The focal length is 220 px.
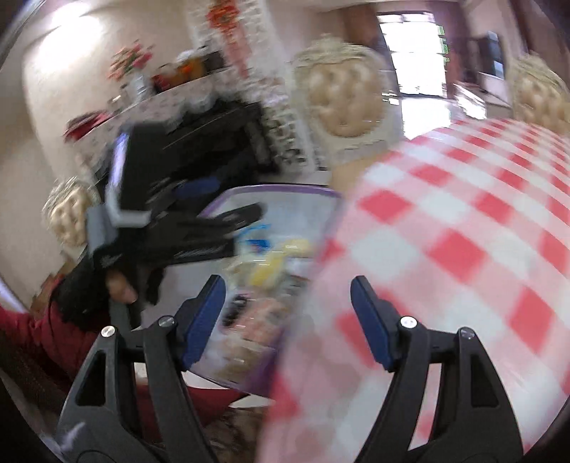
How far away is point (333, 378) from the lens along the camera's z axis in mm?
119

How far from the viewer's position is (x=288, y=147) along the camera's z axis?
6.348 ft

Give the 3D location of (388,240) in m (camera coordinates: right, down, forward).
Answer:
(0.098, 0.018, 0.198)

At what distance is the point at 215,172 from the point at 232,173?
0.170 meters

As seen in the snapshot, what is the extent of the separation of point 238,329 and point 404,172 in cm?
31.3

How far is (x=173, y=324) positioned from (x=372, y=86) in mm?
1097

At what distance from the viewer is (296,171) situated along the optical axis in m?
2.067

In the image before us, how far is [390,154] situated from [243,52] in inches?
72.85

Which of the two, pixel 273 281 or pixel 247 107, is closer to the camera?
pixel 273 281

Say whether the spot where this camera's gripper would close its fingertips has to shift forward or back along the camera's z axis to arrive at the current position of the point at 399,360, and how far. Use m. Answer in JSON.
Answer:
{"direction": "back", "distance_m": 0.070}

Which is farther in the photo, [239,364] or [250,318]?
[250,318]

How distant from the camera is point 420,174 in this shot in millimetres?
267

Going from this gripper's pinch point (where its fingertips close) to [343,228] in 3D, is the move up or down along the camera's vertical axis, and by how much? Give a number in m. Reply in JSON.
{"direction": "up", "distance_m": 0.030}

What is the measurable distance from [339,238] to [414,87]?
16.967 ft

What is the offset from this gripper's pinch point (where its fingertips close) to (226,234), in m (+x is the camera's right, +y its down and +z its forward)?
(-0.047, -0.027, 0.030)

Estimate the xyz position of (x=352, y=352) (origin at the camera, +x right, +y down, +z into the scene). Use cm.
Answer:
(4.5, 9.2, 12.9)

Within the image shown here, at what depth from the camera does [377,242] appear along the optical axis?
201 mm

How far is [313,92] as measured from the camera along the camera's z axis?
31.55 inches

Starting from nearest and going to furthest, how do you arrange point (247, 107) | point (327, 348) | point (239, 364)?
point (327, 348) < point (239, 364) < point (247, 107)

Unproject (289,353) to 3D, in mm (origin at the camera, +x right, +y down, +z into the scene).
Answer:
(1, 98, 143)

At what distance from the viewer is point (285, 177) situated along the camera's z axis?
2.039 meters

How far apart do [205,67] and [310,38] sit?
296.9 cm

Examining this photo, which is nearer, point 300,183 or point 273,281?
point 273,281

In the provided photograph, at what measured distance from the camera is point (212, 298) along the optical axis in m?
0.097

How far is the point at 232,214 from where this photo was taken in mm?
186

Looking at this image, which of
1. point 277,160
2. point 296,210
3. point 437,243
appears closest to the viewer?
point 437,243

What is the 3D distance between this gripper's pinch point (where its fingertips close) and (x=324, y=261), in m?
0.082
